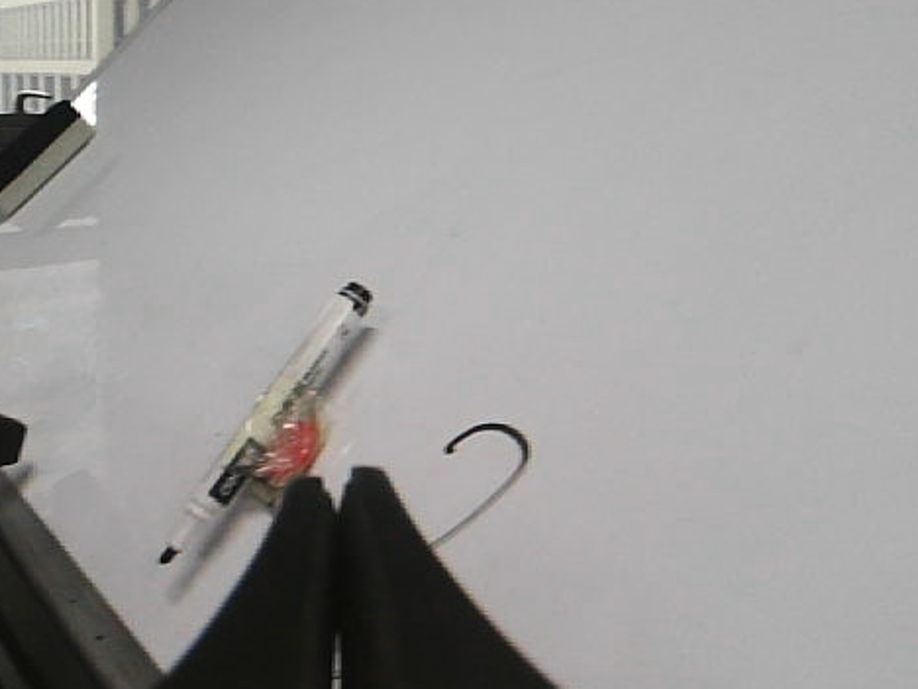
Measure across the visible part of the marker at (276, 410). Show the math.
Real size ≈ 14.2 cm
Endpoints: (163, 565), (365, 289)
Size in pixels = sqrt((365 - 163)^2 + (565 - 289)^2) = 342 px
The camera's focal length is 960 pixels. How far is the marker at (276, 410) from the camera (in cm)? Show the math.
Depth = focal length * real size / size in pixels = 960 * 14.2 / 342 = 39.9 cm
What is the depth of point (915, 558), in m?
0.24
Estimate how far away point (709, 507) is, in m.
0.28
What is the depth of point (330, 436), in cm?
39.8
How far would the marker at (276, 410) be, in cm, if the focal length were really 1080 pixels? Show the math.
Depth = focal length * real size / size in pixels = 1080 * 14.2 / 342 = 44.8 cm
